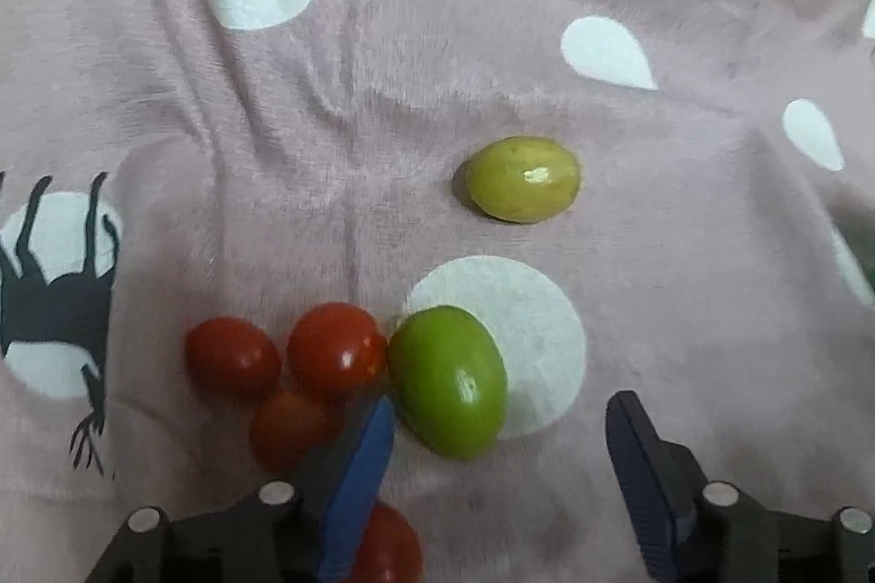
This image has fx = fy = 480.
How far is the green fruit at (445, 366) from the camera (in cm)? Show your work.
Actual span ≈ 4.5 cm
Edges: (428, 309), (473, 457)
Span in pixels = √((473 - 428)² + (457 - 309)²) = 155 px
Depth = focal length × actual span / span in pixels = 480 × 4.5 / 155 = 13.9 cm
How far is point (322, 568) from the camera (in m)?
0.064
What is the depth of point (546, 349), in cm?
17.0
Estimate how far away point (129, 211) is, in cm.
11.7
